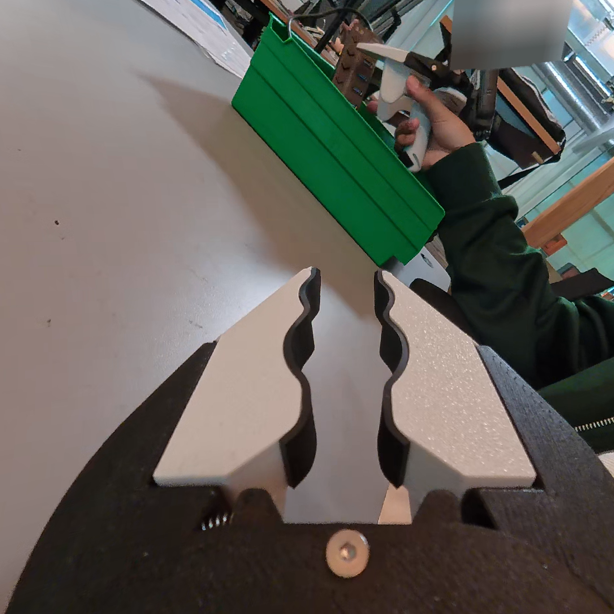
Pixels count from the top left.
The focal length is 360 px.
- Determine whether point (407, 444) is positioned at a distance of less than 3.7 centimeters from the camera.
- no
